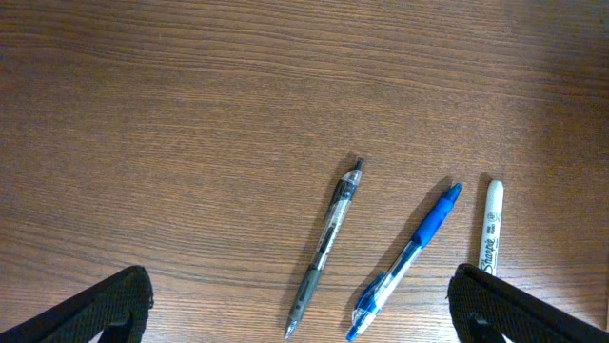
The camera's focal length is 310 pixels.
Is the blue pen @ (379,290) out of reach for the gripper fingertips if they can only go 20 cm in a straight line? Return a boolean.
false
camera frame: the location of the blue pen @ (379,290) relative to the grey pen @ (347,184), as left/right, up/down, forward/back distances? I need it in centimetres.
2.4 to the right / 7.9 down / 0.1 back
